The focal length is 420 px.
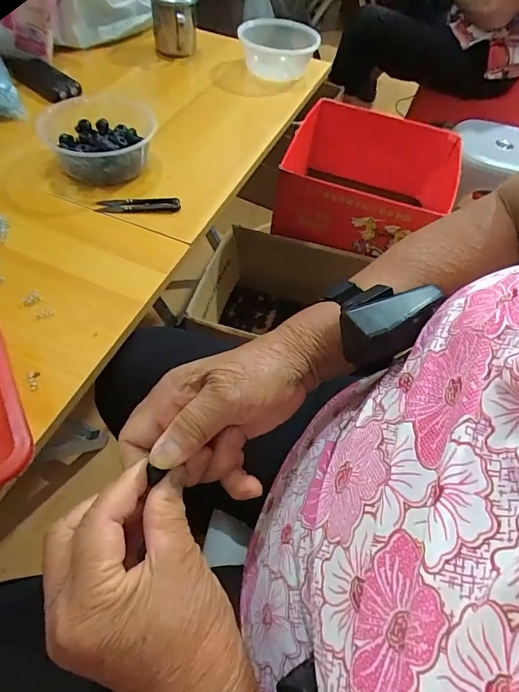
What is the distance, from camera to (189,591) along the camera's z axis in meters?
0.204

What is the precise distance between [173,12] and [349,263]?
569 millimetres

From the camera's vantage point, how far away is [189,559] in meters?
0.217

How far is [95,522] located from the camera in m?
0.208

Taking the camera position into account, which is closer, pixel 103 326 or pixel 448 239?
pixel 448 239

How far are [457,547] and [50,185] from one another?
57.5 cm

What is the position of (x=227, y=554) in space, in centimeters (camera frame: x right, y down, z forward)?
(-3.2, 20.8, 42.0)

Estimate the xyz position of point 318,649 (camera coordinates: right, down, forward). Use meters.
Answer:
(0.026, 0.136, 0.189)

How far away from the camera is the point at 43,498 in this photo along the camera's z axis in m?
0.786

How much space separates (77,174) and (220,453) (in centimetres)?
43.8

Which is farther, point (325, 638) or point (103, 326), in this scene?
point (103, 326)

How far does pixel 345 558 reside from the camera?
196 millimetres

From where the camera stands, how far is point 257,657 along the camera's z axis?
10.01 inches

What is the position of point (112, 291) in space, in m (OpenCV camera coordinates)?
(-0.156, -0.058, 0.447)

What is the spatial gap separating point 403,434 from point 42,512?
2.615 ft

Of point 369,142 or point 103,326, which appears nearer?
point 103,326

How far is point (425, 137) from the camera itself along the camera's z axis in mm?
1157

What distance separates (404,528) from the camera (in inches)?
6.78

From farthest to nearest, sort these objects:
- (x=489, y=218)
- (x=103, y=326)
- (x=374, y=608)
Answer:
(x=103, y=326) → (x=489, y=218) → (x=374, y=608)

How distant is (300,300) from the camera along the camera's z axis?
43.38 inches

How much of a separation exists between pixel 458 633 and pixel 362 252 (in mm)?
873

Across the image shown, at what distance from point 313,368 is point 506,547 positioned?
0.492 feet

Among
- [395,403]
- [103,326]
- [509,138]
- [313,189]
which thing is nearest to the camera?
[395,403]
